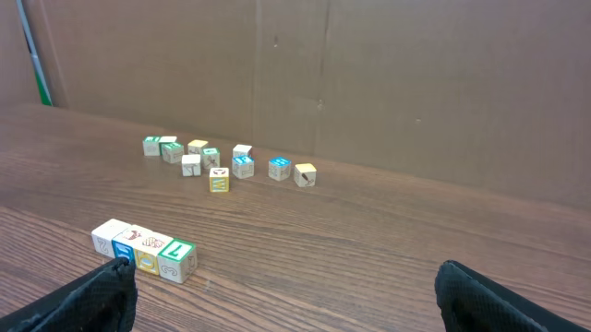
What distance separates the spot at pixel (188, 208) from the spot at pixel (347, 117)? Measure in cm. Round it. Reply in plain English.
It's about 35 centimetres.

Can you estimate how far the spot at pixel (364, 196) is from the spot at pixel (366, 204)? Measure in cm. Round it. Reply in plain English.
Best guess: 2 centimetres.

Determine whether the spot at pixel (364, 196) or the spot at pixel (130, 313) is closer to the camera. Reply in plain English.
Should be the spot at pixel (130, 313).

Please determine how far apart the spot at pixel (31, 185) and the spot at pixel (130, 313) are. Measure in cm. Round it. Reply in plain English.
53 centimetres

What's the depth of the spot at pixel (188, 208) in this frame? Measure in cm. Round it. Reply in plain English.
Close to 45 centimetres.

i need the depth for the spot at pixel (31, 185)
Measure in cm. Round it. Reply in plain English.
Estimated at 48 centimetres.

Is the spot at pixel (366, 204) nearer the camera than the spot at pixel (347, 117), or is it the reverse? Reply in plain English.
That's the spot at pixel (366, 204).

